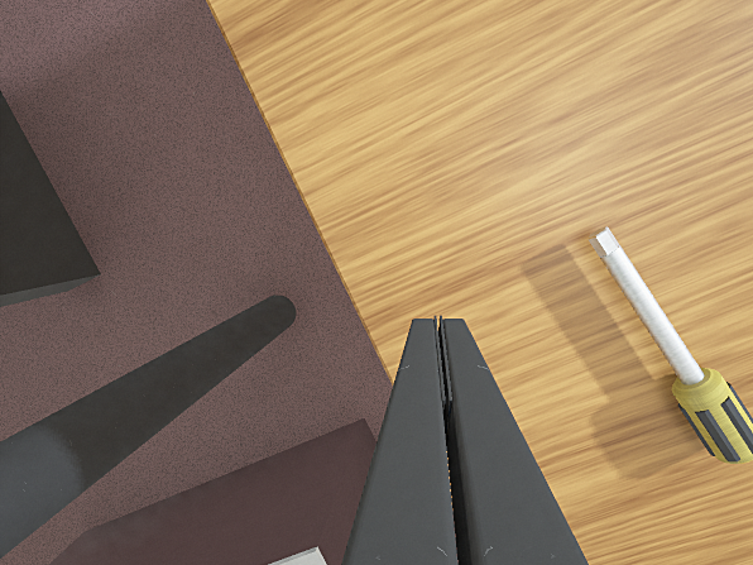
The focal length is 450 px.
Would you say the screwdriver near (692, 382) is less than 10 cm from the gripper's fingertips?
no
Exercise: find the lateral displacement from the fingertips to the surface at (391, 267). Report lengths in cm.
left by 1.3 cm
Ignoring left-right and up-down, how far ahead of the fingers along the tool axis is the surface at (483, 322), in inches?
3.3 in
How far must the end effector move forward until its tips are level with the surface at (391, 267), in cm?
10.2 cm
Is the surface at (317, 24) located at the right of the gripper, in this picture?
no
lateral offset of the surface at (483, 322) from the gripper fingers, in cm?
right by 3.2 cm
